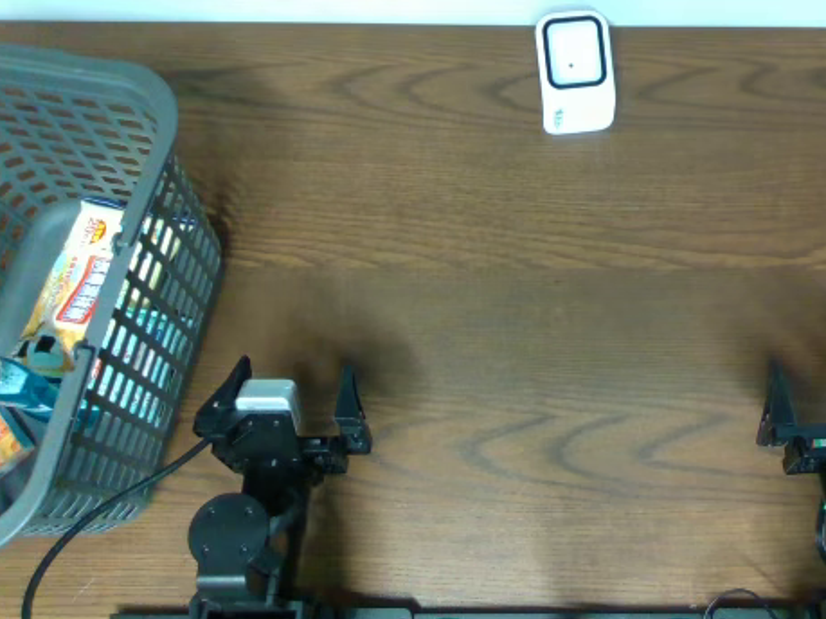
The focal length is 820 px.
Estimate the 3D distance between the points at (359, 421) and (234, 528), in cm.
14.1
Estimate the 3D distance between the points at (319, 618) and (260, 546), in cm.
15.4
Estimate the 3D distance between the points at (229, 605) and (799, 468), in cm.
49.0
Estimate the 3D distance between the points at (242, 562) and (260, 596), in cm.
4.5
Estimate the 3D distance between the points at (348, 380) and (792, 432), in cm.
38.8
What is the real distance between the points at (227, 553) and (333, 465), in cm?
14.7
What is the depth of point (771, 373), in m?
0.761
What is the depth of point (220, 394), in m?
0.711
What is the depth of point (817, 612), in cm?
71.0
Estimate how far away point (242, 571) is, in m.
0.576
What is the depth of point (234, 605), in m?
0.622
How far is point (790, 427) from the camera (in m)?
0.701
